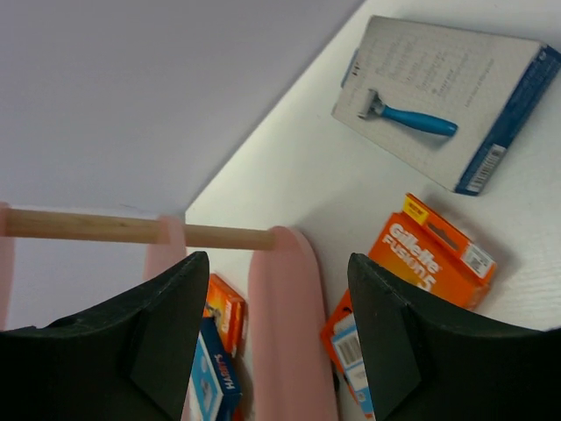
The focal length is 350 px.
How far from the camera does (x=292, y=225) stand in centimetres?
51.7

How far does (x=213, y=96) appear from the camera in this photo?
57.5 cm

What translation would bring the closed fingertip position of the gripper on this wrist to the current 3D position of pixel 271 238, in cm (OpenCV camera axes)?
(-0.8, 2.3, 35.1)

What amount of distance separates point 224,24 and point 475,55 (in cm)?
31.2

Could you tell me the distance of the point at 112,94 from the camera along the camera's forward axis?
54.4 cm

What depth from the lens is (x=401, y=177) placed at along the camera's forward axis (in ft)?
1.138

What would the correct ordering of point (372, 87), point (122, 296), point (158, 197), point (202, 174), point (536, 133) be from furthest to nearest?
point (158, 197), point (202, 174), point (372, 87), point (536, 133), point (122, 296)

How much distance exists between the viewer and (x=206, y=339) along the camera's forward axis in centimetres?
64.4

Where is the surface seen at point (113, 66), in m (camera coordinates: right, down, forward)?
(-0.237, -0.205, 0.489)

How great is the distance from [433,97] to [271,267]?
315mm

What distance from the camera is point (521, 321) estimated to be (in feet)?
0.790

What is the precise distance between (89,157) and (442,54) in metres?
0.678

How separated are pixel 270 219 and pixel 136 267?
1.819 feet

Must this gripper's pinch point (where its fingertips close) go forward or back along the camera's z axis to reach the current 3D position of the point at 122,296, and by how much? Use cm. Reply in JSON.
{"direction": "back", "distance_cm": 5.8}

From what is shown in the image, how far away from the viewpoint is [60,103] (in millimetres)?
548

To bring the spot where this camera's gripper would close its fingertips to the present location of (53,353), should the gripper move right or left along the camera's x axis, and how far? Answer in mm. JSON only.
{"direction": "left", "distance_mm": 30}

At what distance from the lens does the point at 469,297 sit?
253 mm

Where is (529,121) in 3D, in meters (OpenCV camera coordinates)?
(0.183, -0.064, 0.249)

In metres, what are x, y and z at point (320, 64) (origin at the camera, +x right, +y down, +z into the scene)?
(0.060, -0.207, 0.491)

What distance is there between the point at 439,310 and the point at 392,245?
0.811 feet

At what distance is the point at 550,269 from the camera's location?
229mm

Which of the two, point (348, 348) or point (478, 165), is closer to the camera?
point (478, 165)

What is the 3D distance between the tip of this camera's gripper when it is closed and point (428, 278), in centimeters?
18.7

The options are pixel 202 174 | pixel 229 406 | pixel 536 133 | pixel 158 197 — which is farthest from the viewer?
pixel 158 197

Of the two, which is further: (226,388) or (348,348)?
(226,388)

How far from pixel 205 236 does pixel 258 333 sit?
191 mm

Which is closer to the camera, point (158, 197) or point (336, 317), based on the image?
point (336, 317)
